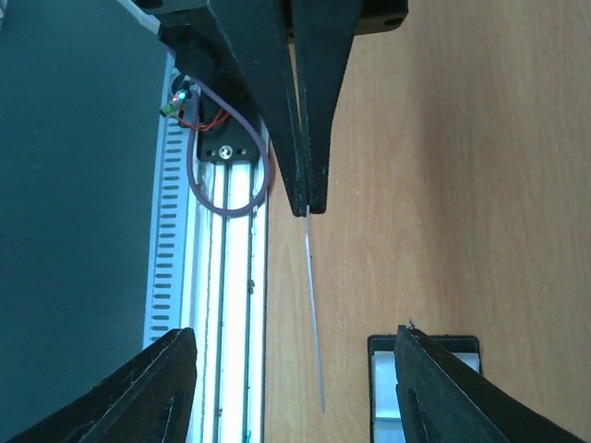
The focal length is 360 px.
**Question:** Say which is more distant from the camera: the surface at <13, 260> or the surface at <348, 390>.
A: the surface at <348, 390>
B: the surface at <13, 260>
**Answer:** B

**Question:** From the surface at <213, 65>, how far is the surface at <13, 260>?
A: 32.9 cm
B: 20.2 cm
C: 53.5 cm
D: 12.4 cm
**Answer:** A

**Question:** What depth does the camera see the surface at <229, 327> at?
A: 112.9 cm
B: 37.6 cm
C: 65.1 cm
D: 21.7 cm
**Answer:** B

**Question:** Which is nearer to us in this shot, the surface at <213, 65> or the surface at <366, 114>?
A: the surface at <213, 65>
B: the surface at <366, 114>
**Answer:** A

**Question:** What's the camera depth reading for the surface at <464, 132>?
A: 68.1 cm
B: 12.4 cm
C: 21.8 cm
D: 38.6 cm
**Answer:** D

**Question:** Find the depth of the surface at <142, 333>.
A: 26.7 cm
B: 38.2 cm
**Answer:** B

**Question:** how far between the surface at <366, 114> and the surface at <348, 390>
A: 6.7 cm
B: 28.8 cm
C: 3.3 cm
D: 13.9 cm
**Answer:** B

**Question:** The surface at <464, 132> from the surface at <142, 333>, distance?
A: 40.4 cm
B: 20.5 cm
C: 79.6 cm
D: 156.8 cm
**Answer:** A

